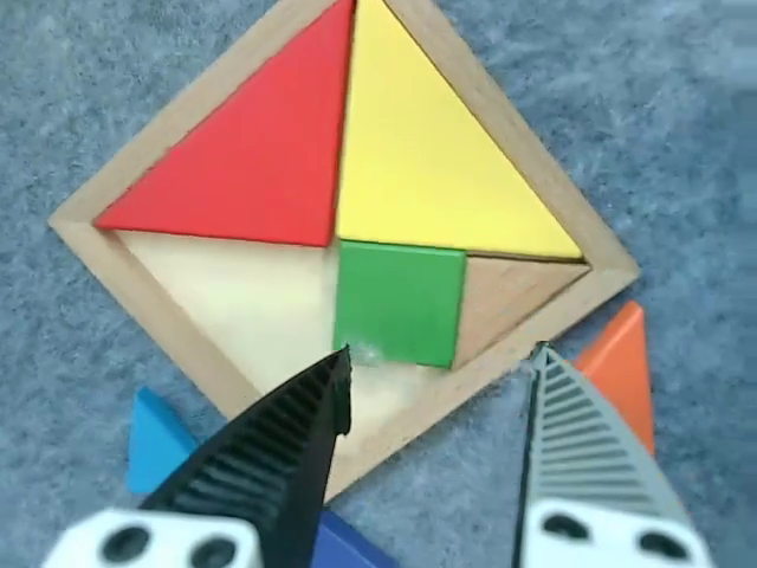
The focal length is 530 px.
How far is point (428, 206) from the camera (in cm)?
14.2
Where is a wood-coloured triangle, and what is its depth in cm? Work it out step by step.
Location: (505, 289)
Opposite edges: (476, 257), (523, 318)
Size in pixels = sqrt((523 - 476)^2 + (318 - 257)^2) = 77 px
Actual size ≈ 2.1 cm
Distance = focal length * actual size / size in pixels = 530 * 2.1 / 77 = 14.5 cm
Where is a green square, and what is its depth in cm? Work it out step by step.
Location: (398, 292)
Opposite edges: (338, 295), (459, 310)
Size in pixels = sqrt((459 - 338)^2 + (310 - 295)^2) = 122 px
Actual size ≈ 3.4 cm
Distance = focal length * actual size / size in pixels = 530 * 3.4 / 122 = 14.8 cm
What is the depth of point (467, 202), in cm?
14.1
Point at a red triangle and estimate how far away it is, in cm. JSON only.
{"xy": [251, 176], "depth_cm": 14.5}
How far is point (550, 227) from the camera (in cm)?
14.1
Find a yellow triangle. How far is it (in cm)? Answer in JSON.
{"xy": [427, 180], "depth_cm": 14.1}
